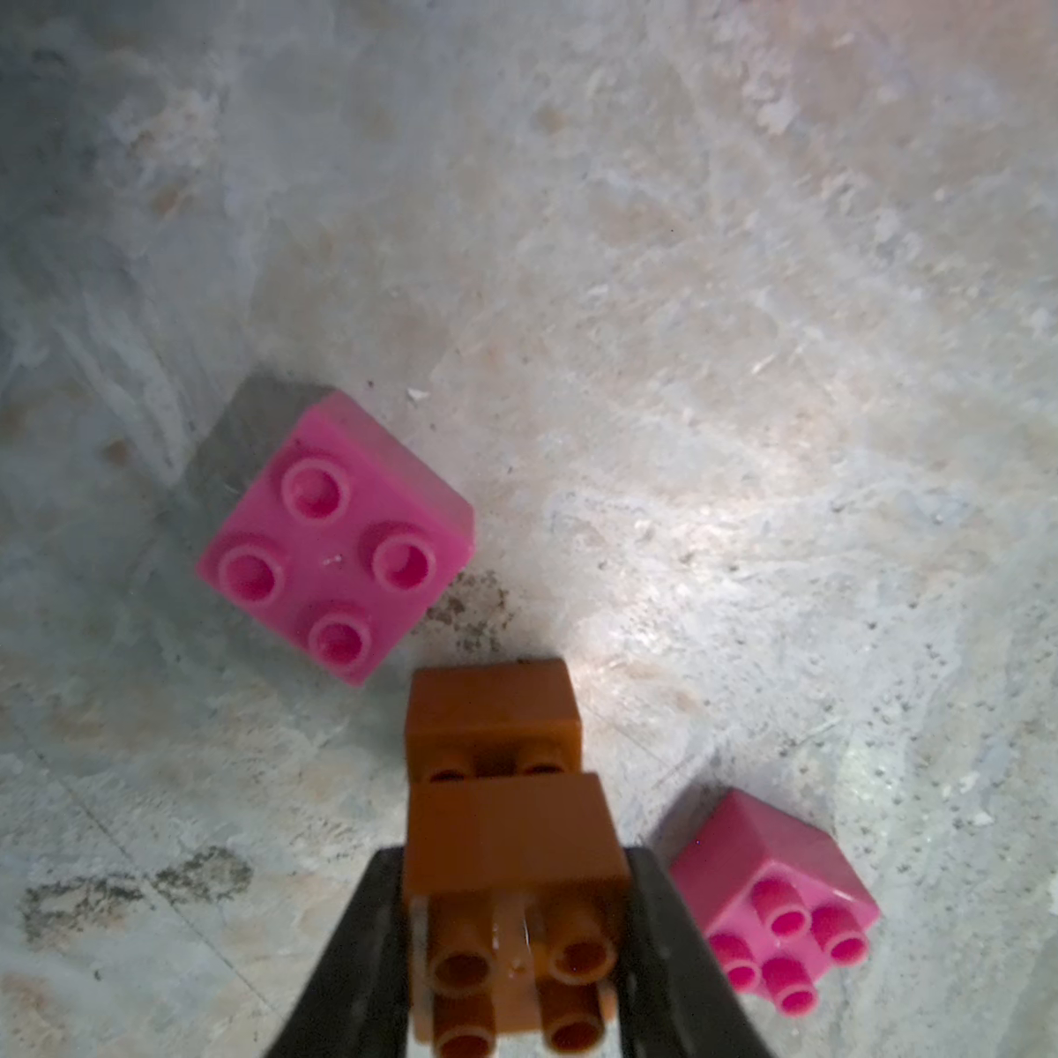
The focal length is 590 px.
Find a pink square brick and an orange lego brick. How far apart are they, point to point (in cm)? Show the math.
Pink square brick: pixel (340, 548), depth ≈ 9.1 cm
Orange lego brick: pixel (494, 718), depth ≈ 10.5 cm
Offset in the image plane ≈ 3.7 cm
Depth offset = 10.5 − 9.1 = 1.4 cm
Total distance = √(offset in the image plane² + depth offset²) = √(3.7² + 1.4²) = 4.0 cm
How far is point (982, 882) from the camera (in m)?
0.15
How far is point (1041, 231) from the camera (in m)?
0.10
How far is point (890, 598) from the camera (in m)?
0.12
